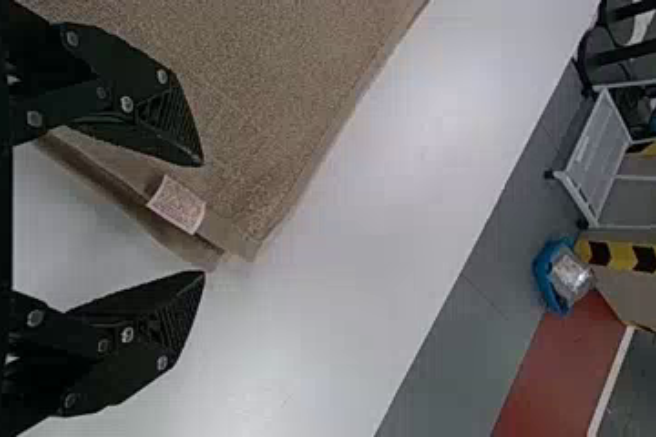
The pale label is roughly twenty-six millimetres across.
